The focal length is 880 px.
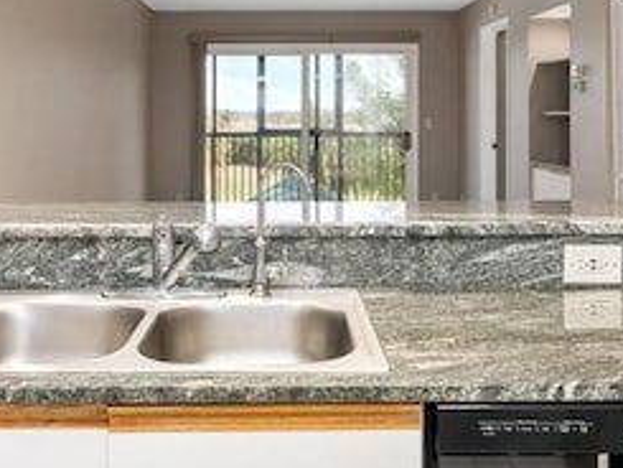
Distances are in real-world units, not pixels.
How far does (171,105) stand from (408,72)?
2534 millimetres

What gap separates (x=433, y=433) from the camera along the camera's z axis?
58.1 inches

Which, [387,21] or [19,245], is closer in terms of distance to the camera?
[19,245]

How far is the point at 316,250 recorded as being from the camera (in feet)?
7.01

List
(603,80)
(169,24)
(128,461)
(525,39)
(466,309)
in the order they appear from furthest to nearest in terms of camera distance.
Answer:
(169,24)
(525,39)
(603,80)
(466,309)
(128,461)

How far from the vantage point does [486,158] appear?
818 centimetres

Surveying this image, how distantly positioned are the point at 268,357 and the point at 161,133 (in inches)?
292

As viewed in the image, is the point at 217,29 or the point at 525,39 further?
the point at 217,29

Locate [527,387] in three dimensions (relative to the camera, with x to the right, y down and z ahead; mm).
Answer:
(345, 241, 1462)

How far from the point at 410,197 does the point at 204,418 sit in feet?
26.6

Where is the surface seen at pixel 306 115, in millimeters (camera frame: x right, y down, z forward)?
(-56, -1271, 9321)

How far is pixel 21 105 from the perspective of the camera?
4.38 m

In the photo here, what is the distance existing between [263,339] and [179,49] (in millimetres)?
7445

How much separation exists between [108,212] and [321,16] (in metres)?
7.10

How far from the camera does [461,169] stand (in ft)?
30.8

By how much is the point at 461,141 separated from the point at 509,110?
2.03 m

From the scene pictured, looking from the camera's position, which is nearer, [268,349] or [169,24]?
[268,349]

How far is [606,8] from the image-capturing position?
4992mm

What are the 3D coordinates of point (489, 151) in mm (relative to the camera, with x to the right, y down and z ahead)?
(1628, -771, 8081)

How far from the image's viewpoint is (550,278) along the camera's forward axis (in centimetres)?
216

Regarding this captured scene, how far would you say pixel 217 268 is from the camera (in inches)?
84.8

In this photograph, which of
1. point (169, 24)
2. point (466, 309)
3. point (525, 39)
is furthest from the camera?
point (169, 24)

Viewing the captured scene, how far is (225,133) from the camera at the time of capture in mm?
9339
